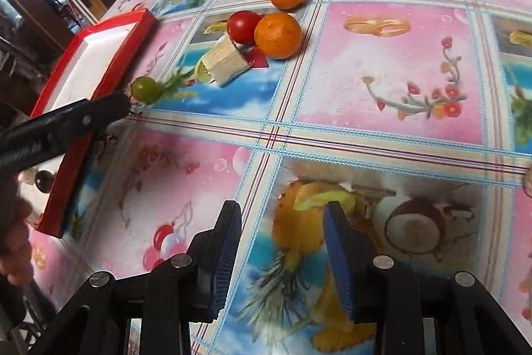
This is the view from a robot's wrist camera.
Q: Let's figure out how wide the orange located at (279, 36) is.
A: That'd be about 3.4cm.
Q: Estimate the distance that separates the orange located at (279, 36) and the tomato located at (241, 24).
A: It's about 4.2cm.
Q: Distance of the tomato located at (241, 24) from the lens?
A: About 21.2cm.
